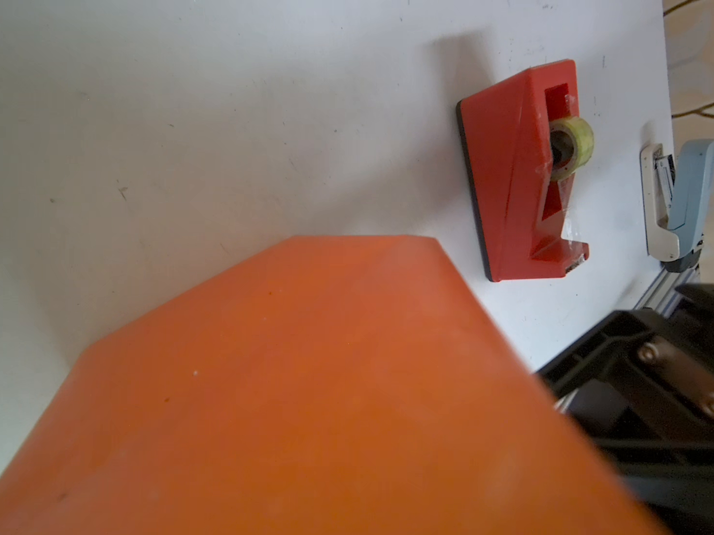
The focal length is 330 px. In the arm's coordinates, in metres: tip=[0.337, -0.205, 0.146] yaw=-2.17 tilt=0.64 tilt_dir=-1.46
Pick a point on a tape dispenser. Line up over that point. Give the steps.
Tape dispenser: at (524, 171)
Spot straight below the gripper: (253, 364)
Offset right in the picture ≈ 0.188 m
Offset up in the picture ≈ 0.125 m
Picture right, in the arm's axes = (cos(yaw), sin(yaw)) = (cos(-2.17), sin(-2.17)) = (-0.564, -0.826)
Picture up, in the arm's axes = (-sin(yaw), cos(yaw)) = (0.826, -0.564)
Move = offset right × picture right + offset up × picture up = 0.188 × (-0.564, -0.826) + 0.125 × (0.826, -0.564) = (-0.003, -0.226) m
Goal = tip + move = (0.337, -0.205) + (-0.003, -0.226) = (0.334, -0.431) m
Length of the move = √((-0.003)² + (-0.226)²) = 0.226 m
Lined up before the move (within 0.02 m)? 0.226 ≥ 0.02, so no
